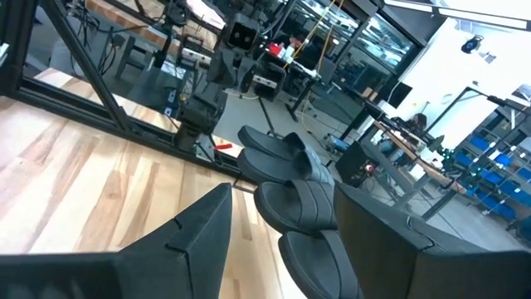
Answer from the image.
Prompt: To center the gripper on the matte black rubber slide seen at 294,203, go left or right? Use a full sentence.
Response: In this image, the matte black rubber slide seen at 294,203 sits on the gripper's right.

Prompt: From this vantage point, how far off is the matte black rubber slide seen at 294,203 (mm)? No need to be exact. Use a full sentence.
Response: The photo places the matte black rubber slide seen at 294,203 at a depth of 415 millimeters.

